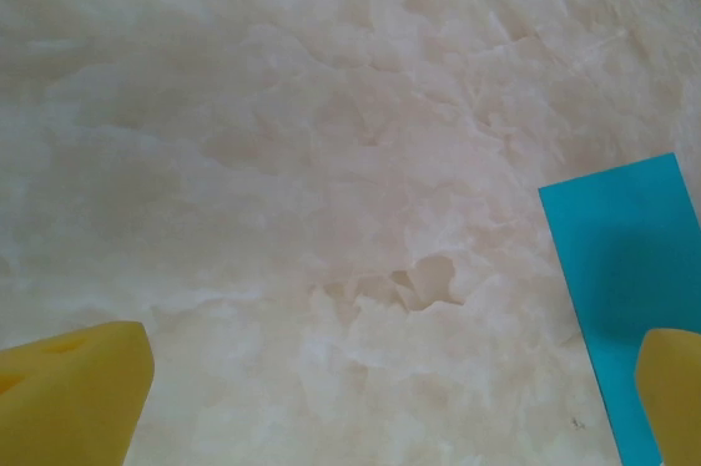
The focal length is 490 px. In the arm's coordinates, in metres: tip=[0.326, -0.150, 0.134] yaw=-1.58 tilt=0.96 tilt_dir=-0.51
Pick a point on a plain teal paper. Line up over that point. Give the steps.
Plain teal paper: pixel (633, 253)
Where the gripper would land: (216, 346)
Gap right in the image ≈ 0.274 m
Gap up in the image ≈ 0.064 m
Image right, in the arm's axes = (cos(yaw), sin(yaw)) = (cos(-1.58), sin(-1.58)) = (-0.009, -1.000)
Image up, in the arm's axes = (-sin(yaw), cos(yaw)) = (1.000, -0.009)
Move = gap right × image right + gap up × image up = 0.274 × (-0.009, -1.000) + 0.064 × (1.000, -0.009) = (0.062, -0.275) m
New position = tip + move = (0.326, -0.150) + (0.062, -0.275) = (0.388, -0.425) m
Distance to move = √(0.062² + (-0.275)²) = 0.282 m
Lined up before the move (within 0.02 m)? 0.282 ≥ 0.02, so no
